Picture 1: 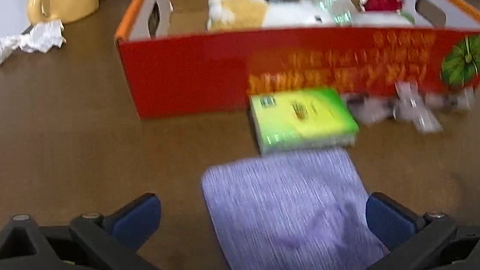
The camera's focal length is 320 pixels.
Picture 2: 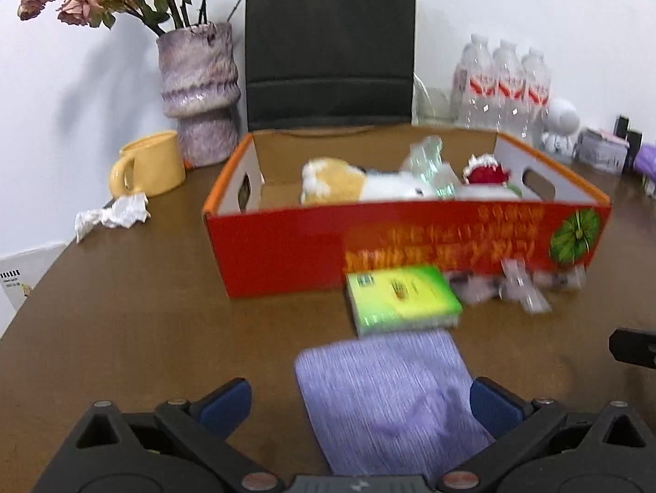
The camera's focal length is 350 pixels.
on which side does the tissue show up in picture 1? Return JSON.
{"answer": "left"}
